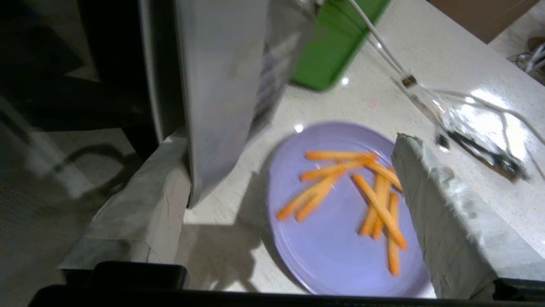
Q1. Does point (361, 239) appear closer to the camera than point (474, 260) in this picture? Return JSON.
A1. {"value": false}

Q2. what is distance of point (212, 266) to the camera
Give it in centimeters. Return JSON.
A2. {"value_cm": 22.5}

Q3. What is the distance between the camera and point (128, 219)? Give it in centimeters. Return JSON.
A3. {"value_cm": 7.3}

